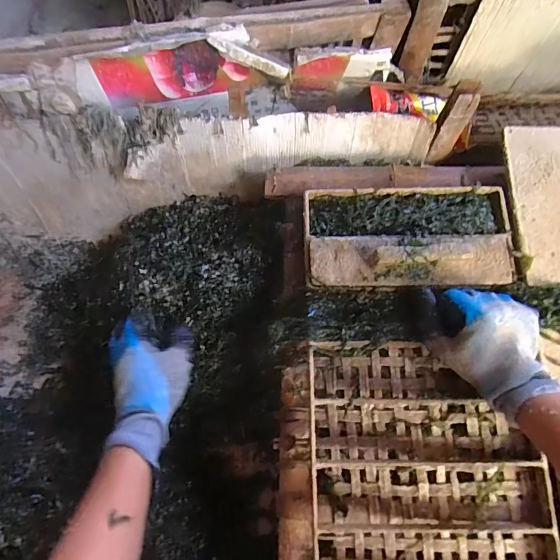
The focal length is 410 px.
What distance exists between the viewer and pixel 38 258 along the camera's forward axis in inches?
26.36

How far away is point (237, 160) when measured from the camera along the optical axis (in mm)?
555

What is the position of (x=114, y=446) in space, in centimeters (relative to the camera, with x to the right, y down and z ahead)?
(-15.3, 15.4, 37.8)

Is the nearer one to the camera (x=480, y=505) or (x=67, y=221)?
(x=480, y=505)

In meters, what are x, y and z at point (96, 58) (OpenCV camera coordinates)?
(-0.214, -0.258, 0.475)

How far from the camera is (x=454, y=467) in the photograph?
1.378ft

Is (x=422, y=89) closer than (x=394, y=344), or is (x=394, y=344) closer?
(x=394, y=344)

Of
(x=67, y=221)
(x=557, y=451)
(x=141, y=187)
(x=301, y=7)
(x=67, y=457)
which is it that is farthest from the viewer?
(x=67, y=221)

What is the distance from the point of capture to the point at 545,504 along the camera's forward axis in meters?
0.400

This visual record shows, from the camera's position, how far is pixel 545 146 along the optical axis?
47.9cm

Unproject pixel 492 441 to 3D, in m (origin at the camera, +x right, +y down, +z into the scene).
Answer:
(0.222, 0.169, 0.427)

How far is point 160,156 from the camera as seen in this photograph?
0.555 m

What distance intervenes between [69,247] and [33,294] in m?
0.093

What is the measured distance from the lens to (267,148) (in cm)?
54.1

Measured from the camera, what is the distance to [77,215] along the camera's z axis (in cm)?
64.9

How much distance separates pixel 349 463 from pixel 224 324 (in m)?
0.217

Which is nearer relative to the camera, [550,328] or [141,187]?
[550,328]

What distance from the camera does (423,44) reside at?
1.801ft

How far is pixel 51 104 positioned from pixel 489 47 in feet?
1.916

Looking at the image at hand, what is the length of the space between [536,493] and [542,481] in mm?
15

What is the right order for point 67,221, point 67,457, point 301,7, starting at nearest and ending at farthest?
point 67,457 → point 301,7 → point 67,221

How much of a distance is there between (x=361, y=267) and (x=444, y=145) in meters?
0.205

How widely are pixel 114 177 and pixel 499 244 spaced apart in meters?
0.517
